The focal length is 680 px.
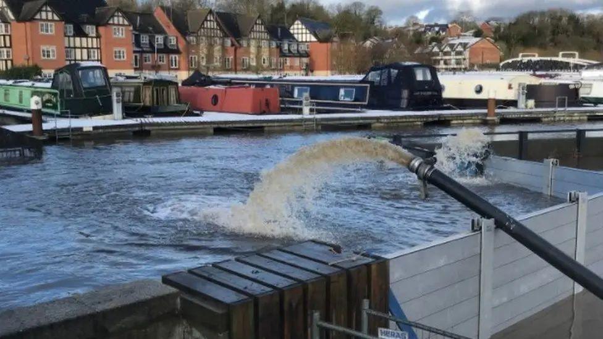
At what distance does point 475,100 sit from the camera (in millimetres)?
42188

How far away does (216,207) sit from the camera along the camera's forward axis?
41.4 ft

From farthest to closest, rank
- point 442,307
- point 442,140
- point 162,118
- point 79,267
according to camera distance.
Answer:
point 162,118 > point 442,140 > point 79,267 > point 442,307

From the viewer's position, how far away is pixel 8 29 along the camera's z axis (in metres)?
69.7

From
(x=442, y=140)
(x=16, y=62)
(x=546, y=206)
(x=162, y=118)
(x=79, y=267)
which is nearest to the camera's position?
(x=79, y=267)

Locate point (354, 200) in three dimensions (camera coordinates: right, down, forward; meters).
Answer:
(1.04, 0.61, 13.28)

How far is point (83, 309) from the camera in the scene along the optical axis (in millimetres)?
3902

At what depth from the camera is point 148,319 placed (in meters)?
4.11

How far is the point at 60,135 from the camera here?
25.7 m

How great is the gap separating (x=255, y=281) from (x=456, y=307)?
8.40ft

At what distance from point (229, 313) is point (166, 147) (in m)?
20.7

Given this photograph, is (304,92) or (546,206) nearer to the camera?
(546,206)

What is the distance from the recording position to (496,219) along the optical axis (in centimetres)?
638

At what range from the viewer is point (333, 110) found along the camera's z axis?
38188 mm

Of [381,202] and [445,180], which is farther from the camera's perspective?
[381,202]

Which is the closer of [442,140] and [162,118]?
[442,140]

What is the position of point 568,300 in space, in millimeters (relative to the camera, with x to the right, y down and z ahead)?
(3112, 1525, 7965)

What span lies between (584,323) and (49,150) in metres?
19.3

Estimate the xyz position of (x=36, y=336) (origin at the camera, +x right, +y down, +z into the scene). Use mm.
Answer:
(-1408, 885, 3629)

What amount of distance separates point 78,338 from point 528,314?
5.21 meters

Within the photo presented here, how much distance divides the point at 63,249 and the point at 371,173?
28.9 ft

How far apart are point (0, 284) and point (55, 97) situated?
25068mm

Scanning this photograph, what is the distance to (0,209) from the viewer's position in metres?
12.6
